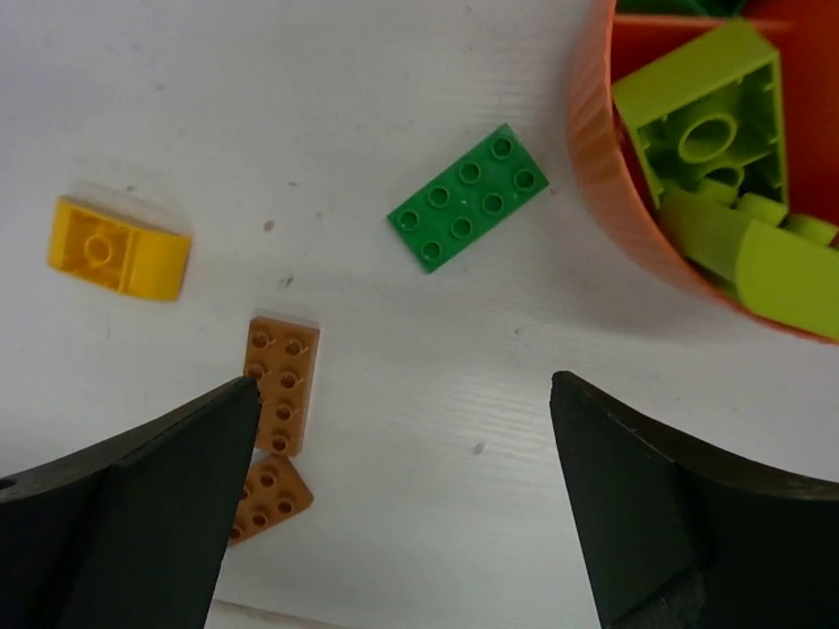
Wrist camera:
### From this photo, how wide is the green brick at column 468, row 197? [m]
Roughly 0.032 metres

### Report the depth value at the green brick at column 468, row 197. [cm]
Roughly 21.8 centimetres

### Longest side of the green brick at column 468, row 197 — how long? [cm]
Roughly 6.4 centimetres

